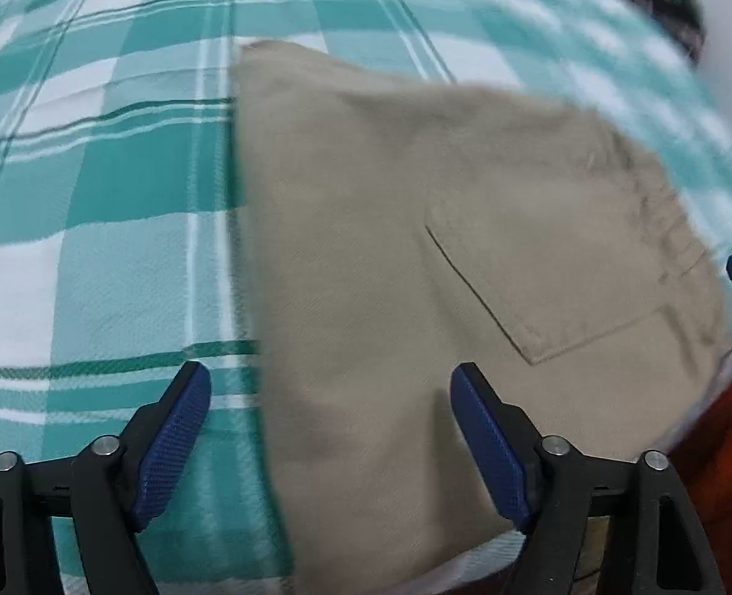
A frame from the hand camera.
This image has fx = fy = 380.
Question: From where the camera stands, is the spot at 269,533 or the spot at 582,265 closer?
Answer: The spot at 269,533.

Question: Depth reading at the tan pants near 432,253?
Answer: 15.9cm.

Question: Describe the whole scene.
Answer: A folded tan garment with a pocket lies on a teal and white plaid cloth. Two black gripper fingers with blue pads reach in from the bottom of the view. Something reddish-brown is partly visible at the lower right.

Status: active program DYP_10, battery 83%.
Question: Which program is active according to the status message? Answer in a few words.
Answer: DYP_10

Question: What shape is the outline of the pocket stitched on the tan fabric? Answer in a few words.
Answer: Roughly rectangular

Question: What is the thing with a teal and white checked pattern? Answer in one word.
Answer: Cloth

